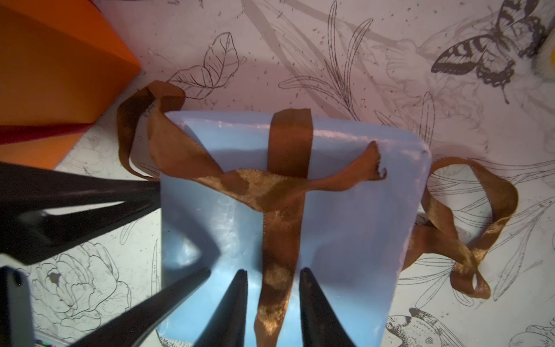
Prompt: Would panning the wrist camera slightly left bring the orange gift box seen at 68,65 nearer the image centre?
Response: Yes.

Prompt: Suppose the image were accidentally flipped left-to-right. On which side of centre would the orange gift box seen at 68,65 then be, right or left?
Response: Right.

